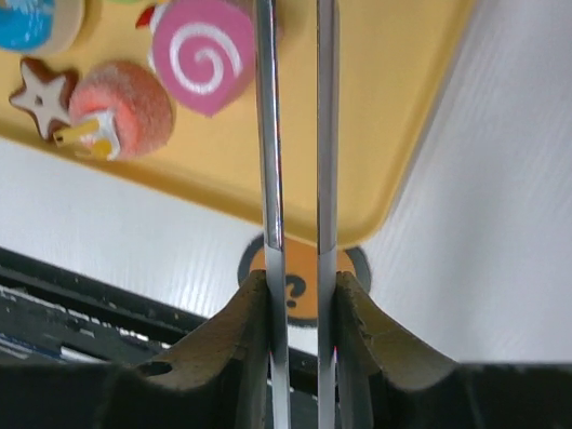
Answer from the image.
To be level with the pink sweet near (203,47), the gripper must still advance 0.122 m.
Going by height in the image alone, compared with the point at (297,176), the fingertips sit lower.
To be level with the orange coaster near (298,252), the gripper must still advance 0.099 m.
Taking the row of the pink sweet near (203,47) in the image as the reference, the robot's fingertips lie below it.
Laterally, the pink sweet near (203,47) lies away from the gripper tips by 0.047 m to the left.
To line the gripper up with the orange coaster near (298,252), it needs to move 0.004 m to the left.
